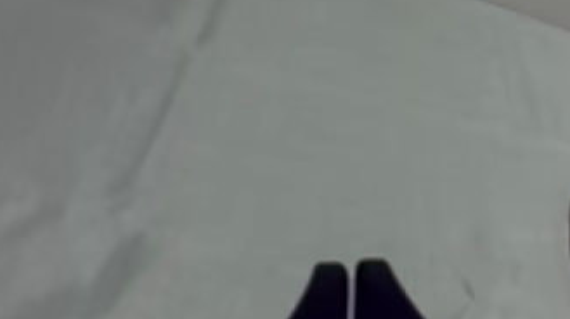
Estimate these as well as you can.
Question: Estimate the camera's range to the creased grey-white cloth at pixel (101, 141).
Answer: 40.2 cm

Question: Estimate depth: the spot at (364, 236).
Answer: 38.4 cm

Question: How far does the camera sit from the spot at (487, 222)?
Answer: 41.2 cm

